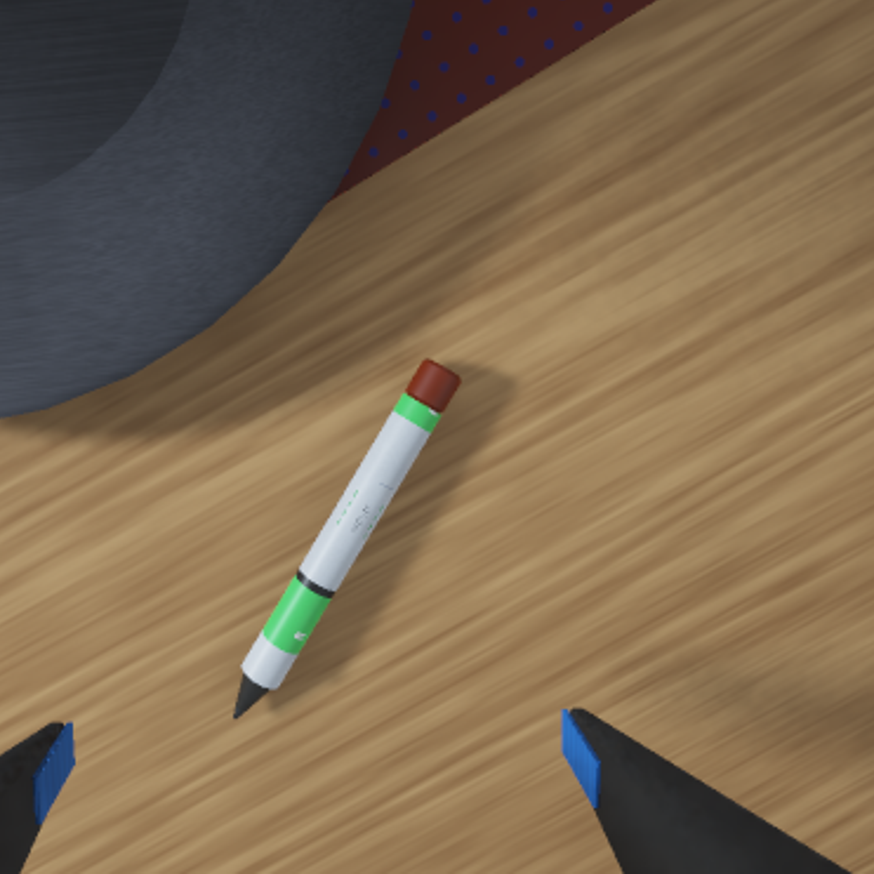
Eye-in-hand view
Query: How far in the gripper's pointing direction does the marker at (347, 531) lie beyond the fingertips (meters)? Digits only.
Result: 0.064
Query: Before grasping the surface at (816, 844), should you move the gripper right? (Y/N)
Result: Y
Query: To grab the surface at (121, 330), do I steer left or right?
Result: left
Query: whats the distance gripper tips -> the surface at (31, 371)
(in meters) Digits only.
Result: 0.101
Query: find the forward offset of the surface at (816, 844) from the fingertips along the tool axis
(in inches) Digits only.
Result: 3.3
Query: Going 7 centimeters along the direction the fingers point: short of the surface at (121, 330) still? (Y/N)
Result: N
